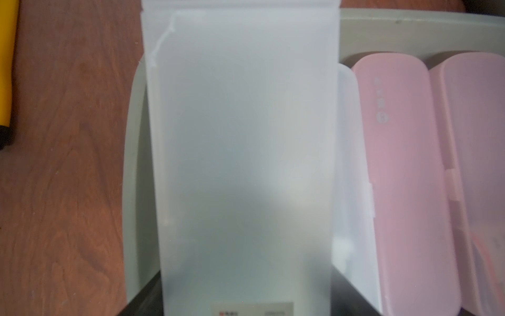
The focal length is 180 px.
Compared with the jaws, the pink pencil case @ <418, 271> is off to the right.
